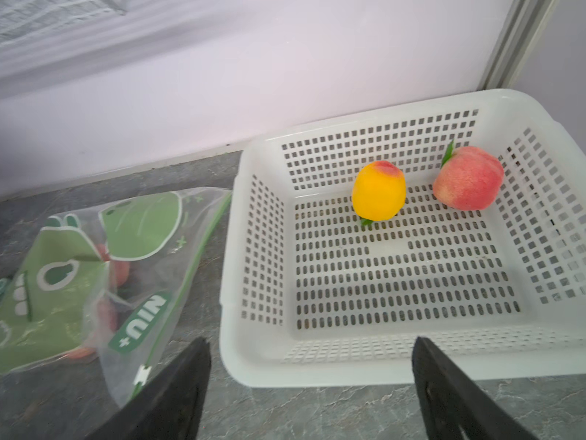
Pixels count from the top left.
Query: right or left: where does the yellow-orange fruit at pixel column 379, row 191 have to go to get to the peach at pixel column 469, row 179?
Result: right
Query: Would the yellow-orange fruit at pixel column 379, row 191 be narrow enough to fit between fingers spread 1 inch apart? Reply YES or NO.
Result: NO
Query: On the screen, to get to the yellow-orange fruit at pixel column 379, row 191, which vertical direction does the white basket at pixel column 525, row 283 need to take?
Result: up
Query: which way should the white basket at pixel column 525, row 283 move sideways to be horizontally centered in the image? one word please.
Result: left
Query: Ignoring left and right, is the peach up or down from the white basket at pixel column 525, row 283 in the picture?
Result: up
